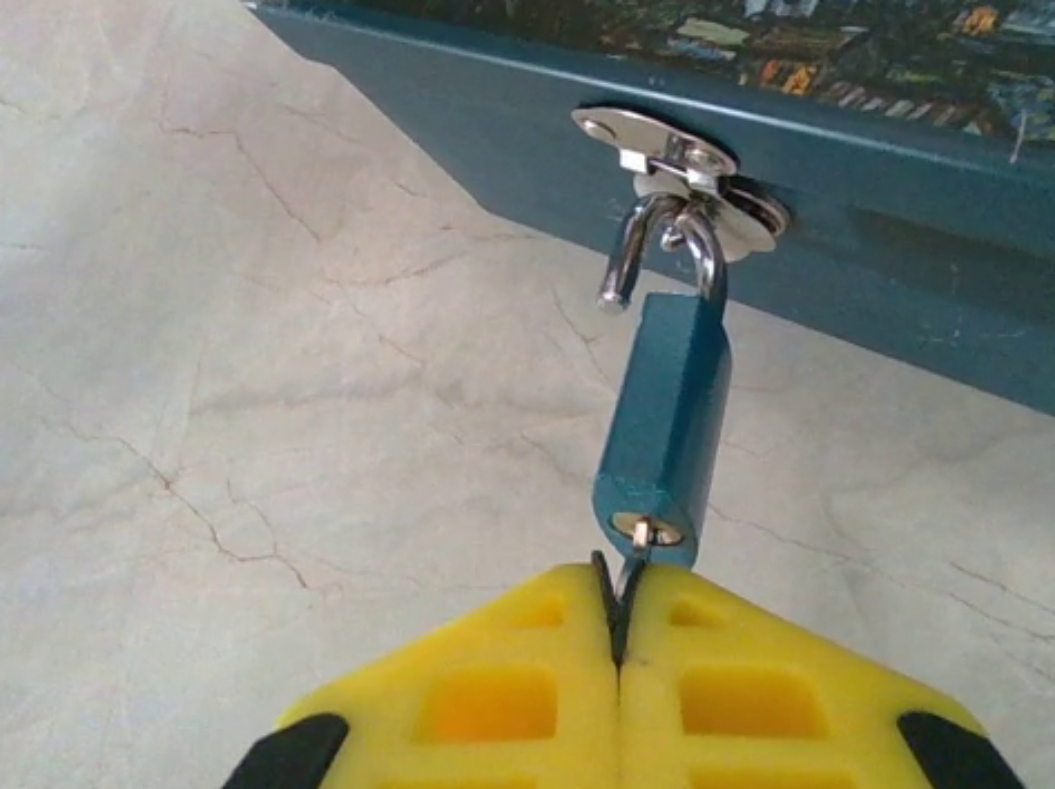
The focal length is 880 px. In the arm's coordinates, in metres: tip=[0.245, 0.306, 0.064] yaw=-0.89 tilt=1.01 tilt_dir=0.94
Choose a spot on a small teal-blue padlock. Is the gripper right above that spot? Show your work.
Small teal-blue padlock: at (663, 442)
Going straight down, the gripper lands at: (750, 667)
Gap right in the image ≈ 0.008 m (measured parallel to the ground, though from here the point appears left of the landing spot)
Gap up in the image ≈ 0.017 m
Image right, in the arm's axes = (cos(yaw), sin(yaw)) = (cos(-0.89), sin(-0.89)) = (0.629, -0.777)
Image up, in the arm's axes = (-sin(yaw), cos(yaw)) = (0.777, 0.629)
Move = gap right × image right + gap up × image up = 0.008 × (0.629, -0.777) + 0.017 × (0.777, 0.629) = (0.018, 0.004) m
Goal = tip + move = (0.245, 0.306) + (0.018, 0.004) = (0.263, 0.310) m
Distance to move = √(0.018² + 0.004²) = 0.018 m
Lined up (within 0.02 m)? 0.018 < 0.02, so yes
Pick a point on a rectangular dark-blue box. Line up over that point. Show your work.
Rectangular dark-blue box: at (989, 7)
Going straight down, the gripper lands at: (750, 667)
Gap right in the image ≈ 0.047 m
Gap up in the image ≈ 0.049 m
Image right, in the arm's axes = (cos(yaw), sin(yaw)) = (cos(-0.89), sin(-0.89)) = (0.629, -0.777)
Image up, in the arm's axes = (-sin(yaw), cos(yaw)) = (0.777, 0.629)
Move = gap right × image right + gap up × image up = 0.047 × (0.629, -0.777) + 0.049 × (0.777, 0.629) = (0.068, -0.006) m
Goal = tip + move = (0.245, 0.306) + (0.068, -0.006) = (0.313, 0.300) m
Distance to move = √(0.068² + (-0.006)²) = 0.068 m
Lined up already (within 0.02 m)? 0.068 ≥ 0.02, so no
